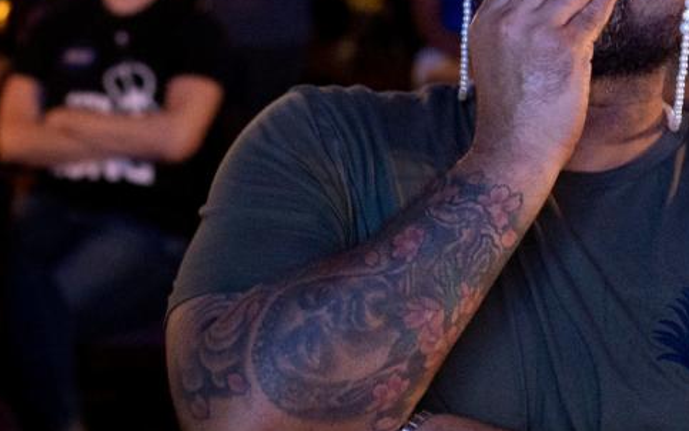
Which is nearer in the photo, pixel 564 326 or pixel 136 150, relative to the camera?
pixel 564 326

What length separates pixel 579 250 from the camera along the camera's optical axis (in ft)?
4.56

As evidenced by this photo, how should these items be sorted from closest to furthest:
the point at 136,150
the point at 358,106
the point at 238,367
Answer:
the point at 238,367 < the point at 358,106 < the point at 136,150

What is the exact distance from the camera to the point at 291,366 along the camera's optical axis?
3.75 ft

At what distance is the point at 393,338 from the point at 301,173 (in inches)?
10.3

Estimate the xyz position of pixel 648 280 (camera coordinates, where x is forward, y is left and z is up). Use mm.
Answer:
(1361, -315, -67)

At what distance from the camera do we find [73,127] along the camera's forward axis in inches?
128

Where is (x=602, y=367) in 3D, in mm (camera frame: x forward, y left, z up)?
(1325, -261, -154)

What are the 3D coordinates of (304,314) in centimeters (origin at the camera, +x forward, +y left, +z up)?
(116, 4, -9)

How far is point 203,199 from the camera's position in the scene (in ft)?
10.8

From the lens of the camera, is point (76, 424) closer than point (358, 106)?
No

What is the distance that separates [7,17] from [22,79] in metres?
1.00

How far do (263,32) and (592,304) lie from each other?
3.83 metres

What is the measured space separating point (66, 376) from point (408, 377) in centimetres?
228

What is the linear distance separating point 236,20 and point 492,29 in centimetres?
389

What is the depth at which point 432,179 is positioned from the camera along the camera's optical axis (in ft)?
4.38

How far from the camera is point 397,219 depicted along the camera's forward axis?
3.97 ft

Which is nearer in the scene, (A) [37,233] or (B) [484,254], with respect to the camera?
(B) [484,254]

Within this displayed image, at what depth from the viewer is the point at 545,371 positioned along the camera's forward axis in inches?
52.2

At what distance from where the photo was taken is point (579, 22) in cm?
125

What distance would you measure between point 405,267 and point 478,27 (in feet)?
0.85

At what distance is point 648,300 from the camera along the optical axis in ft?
4.43

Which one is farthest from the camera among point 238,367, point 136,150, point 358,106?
point 136,150
